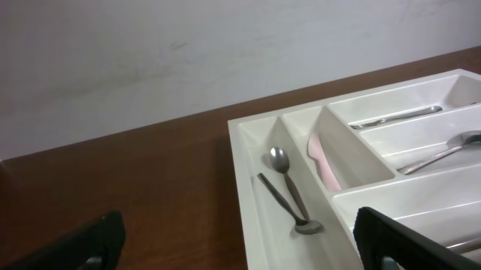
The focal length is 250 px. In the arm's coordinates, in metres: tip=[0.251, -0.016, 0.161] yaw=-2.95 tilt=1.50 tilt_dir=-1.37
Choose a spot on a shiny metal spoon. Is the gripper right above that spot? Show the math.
Shiny metal spoon: at (308, 227)
Where the gripper would land: below the image
Error right in the image ≈ 0.047 m
Error up in the image ≈ 0.115 m
Image right, in the arm's axes = (cos(yaw), sin(yaw)) = (cos(-2.95), sin(-2.95)) = (-0.982, -0.190)
Image up, in the arm's axes = (-sin(yaw), cos(yaw)) = (0.190, -0.982)
Move = error right × image right + error up × image up = 0.047 × (-0.982, -0.190) + 0.115 × (0.190, -0.982) = (-0.024, -0.122) m
New position = tip + move = (0.251, -0.016) + (-0.024, -0.122) = (0.227, -0.138) m
Distance to move = √((-0.024)² + (-0.122)²) = 0.124 m
Lined up (within 0.02 m)? 0.124 ≥ 0.02, so no
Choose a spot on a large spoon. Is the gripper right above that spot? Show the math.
Large spoon: at (468, 138)
Where the gripper would land: below the image
Error right in the image ≈ 0.300 m
Error up in the image ≈ 0.229 m
Image right, in the arm's axes = (cos(yaw), sin(yaw)) = (cos(-2.95), sin(-2.95)) = (-0.982, -0.190)
Image up, in the arm's axes = (-sin(yaw), cos(yaw)) = (0.190, -0.982)
Move = error right × image right + error up × image up = 0.300 × (-0.982, -0.190) + 0.229 × (0.190, -0.982) = (-0.251, -0.282) m
New position = tip + move = (0.251, -0.016) + (-0.251, -0.282) = (0.000, -0.298) m
Distance to move = √((-0.251)² + (-0.282)²) = 0.378 m
Lined up (within 0.02 m)? 0.378 ≥ 0.02, so no
